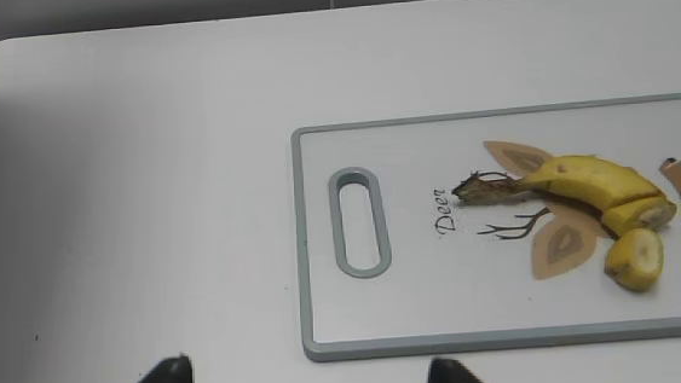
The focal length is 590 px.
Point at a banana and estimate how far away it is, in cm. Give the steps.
Location: (636, 256)
Edges: (624, 285), (651, 231)
Size in pixels = √((651 - 624)² + (285 - 231)²) = 60 px
True size ≈ 4.0 cm
Depth = focal length × true size / size in pixels = 590 × 4.0 / 60 = 39.3 cm
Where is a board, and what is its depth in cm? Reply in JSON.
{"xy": [443, 286], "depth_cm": 40.6}
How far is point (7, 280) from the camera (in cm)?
44.3
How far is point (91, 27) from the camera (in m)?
0.688
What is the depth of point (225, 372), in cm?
38.1
